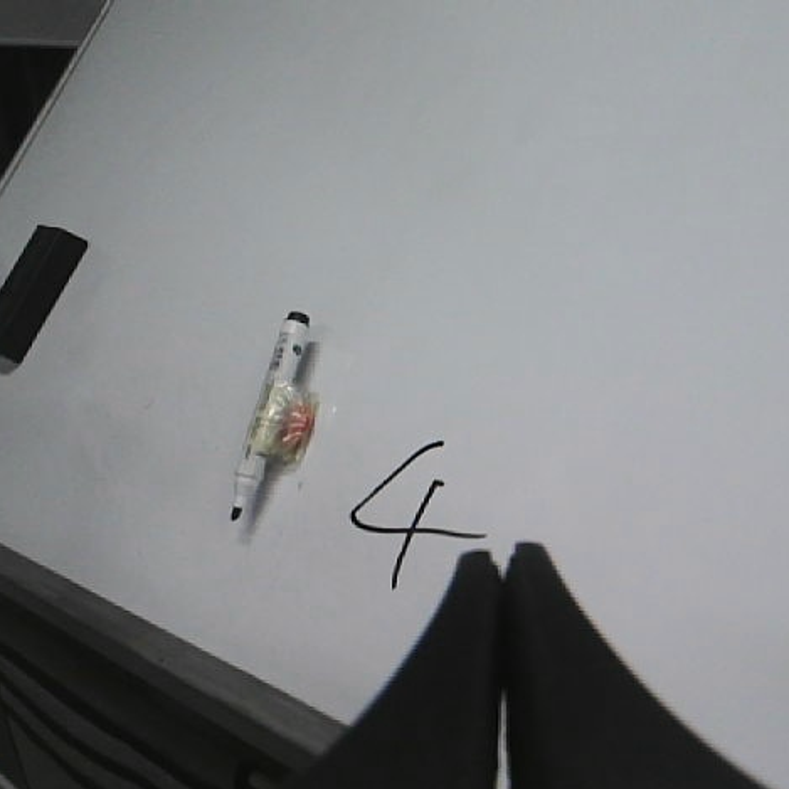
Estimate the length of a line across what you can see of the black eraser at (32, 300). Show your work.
Physical size ≈ 4.7 cm
Endpoints: (3, 284), (52, 312)
Apparent size = √((52 − 3)² + (312 − 284)²) = 56 px
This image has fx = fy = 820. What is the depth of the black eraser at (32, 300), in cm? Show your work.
Distance = focal length × physical size / apparent size = 820 × 4.7 / 56 = 68.8 cm
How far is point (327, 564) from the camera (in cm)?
44.5
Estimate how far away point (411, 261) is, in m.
0.507
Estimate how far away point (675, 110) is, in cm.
44.2
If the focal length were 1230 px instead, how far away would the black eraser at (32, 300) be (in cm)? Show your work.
Distance = focal length × physical size / apparent size = 1230 × 4.7 / 56 = 103.2 cm
